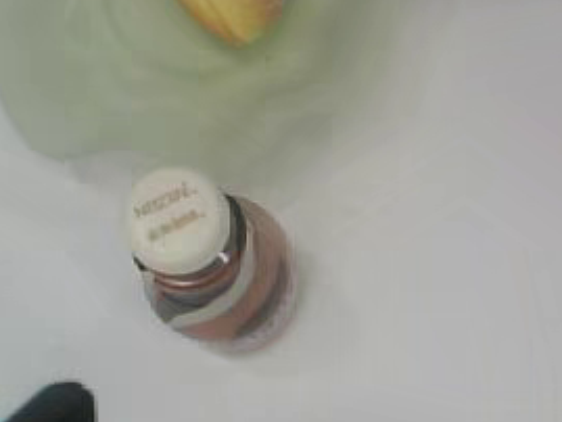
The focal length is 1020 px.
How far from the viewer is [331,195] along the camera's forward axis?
0.475 metres

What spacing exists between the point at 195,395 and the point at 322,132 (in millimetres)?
134

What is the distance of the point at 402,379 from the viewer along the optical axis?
45.4 cm

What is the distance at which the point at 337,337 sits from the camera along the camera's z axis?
0.461 metres

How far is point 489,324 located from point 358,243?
69 mm

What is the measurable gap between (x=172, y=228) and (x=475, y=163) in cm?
20.7

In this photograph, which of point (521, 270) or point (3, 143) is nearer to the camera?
point (521, 270)

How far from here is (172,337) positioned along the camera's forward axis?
0.467 m

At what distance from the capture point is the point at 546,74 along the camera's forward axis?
478 millimetres

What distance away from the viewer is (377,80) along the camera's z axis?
0.484m

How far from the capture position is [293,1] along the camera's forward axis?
496 mm

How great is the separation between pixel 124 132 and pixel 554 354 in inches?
8.39

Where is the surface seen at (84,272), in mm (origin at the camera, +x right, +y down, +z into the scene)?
(-90, 28, 478)

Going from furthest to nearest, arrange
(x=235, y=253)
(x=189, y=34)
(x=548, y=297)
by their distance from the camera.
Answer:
(x=189, y=34) > (x=548, y=297) > (x=235, y=253)

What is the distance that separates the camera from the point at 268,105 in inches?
18.24

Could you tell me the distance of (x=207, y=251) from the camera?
312mm

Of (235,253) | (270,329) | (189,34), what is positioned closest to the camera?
(235,253)

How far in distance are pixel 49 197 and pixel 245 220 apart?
17.1cm

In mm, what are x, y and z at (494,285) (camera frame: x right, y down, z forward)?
(96, 33, 459)

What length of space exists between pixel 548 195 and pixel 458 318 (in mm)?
71

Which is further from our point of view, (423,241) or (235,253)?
(423,241)

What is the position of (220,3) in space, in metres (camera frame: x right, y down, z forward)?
(-0.026, -0.090, 0.445)

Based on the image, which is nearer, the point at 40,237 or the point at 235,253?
the point at 235,253
